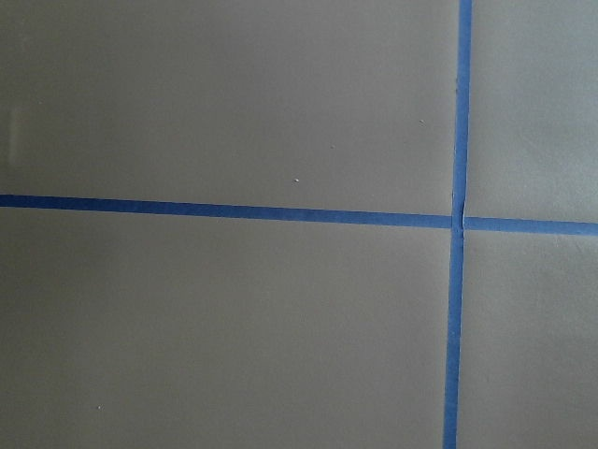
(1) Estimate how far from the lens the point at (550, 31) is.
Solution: 34.9 centimetres
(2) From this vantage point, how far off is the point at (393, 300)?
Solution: 34.3 centimetres
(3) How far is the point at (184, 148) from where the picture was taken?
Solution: 35.0 centimetres
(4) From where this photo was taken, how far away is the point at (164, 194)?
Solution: 34.9 centimetres
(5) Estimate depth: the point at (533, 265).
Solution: 34.2 centimetres
